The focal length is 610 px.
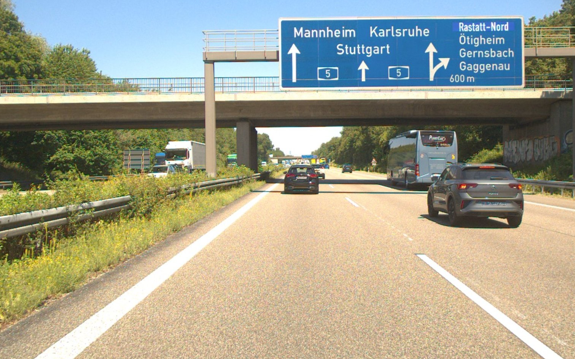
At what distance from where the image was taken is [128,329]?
5.82 m

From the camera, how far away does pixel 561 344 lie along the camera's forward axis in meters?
5.26

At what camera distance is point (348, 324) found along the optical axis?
5916 mm

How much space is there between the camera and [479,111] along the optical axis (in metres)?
48.1

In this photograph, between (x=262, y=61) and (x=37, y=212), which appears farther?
(x=262, y=61)

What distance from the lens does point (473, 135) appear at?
216 feet

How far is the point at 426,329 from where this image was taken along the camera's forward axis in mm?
5750

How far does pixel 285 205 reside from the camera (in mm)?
22710

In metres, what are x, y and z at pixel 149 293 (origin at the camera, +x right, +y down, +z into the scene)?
(-1.62, 1.28, 7.34)

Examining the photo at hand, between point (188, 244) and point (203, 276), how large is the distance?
3.39 meters

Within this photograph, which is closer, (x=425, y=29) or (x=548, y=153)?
(x=425, y=29)

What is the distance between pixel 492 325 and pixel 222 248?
241 inches

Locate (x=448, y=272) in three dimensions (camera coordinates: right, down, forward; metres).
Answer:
(2.29, 1.27, 8.68)

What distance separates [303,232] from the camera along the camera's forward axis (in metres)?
13.8

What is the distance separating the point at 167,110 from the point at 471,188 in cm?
3755

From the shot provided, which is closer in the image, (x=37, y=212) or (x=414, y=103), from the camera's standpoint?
(x=37, y=212)

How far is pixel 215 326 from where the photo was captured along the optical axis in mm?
5864

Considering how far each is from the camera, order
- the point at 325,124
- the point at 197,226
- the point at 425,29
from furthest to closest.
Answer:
the point at 325,124 > the point at 425,29 > the point at 197,226

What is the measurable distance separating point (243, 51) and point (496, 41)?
13727 millimetres

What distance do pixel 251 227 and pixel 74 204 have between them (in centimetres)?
472

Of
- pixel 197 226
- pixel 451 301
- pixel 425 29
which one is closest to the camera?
pixel 451 301

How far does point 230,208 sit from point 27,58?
179 feet

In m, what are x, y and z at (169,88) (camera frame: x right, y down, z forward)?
(-8.82, -6.50, 46.06)
